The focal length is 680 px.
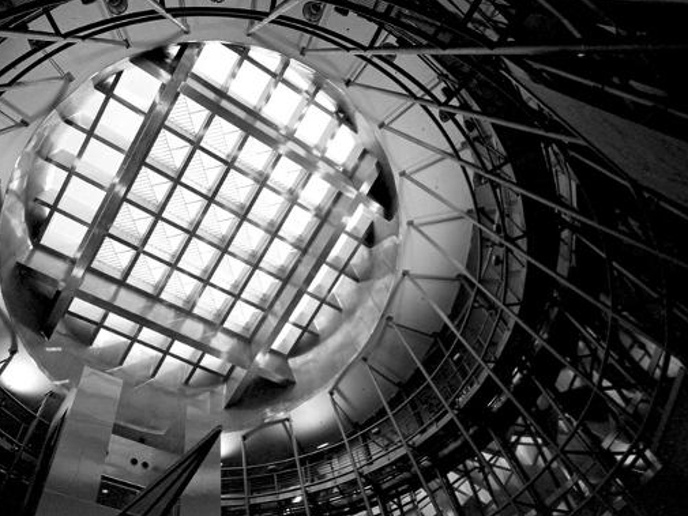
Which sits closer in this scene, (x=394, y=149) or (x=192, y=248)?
(x=394, y=149)

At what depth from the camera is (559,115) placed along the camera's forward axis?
1313 centimetres

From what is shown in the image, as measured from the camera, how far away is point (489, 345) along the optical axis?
22603mm

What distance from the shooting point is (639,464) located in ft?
63.8

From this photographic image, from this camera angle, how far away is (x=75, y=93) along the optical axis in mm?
20437

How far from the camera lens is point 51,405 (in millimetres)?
26014

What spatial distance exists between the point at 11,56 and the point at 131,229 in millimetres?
8859

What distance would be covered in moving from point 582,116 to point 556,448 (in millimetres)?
10582

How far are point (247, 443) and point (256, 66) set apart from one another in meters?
15.2

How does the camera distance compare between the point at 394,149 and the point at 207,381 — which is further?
the point at 207,381

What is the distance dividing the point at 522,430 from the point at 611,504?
4.68m

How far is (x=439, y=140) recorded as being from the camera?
2067 centimetres

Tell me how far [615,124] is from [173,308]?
20130 millimetres

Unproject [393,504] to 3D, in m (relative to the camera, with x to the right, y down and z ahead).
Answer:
(1.81, 9.14, 25.27)

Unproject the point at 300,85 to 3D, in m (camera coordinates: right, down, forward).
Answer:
(-1.50, -5.92, 23.32)

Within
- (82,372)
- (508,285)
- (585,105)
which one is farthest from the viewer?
(82,372)

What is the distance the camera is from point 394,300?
2516cm

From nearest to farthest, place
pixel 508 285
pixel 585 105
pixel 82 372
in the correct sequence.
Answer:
1. pixel 585 105
2. pixel 508 285
3. pixel 82 372

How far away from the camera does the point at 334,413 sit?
27.5 meters

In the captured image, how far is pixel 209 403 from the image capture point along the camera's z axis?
1101 inches

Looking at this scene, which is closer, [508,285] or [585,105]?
[585,105]

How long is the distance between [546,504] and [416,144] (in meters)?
11.7

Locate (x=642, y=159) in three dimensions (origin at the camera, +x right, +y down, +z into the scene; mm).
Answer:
(4837, -1592, 11251)
